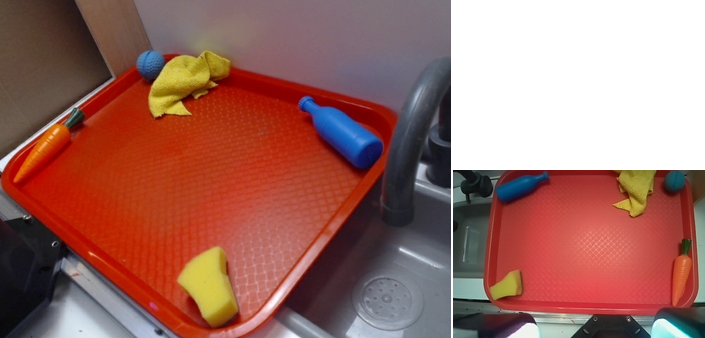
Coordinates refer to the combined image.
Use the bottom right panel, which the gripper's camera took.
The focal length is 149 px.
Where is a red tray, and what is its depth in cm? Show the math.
Pixel: (588, 307)
Endpoints: (488, 235), (695, 241)
Span in pixels = √((695 - 488)² + (241 - 235)²) = 207 px
True span ≈ 40.5 cm
Distance from the camera = focal length · true span / span in pixels = 149 · 40.5 / 207 = 29.2 cm
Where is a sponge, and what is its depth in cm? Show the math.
Pixel: (508, 285)
Endpoints: (489, 288), (521, 281)
Span in pixels = √((521 - 489)² + (288 - 281)²) = 33 px
True span ≈ 6.4 cm
Distance from the camera = focal length · true span / span in pixels = 149 · 6.4 / 33 = 28.9 cm
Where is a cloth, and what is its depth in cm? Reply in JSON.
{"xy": [635, 185], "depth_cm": 27.2}
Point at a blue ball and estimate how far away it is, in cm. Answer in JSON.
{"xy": [674, 180], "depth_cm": 26.7}
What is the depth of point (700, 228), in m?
0.29
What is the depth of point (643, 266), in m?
0.28
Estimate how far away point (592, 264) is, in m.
0.29
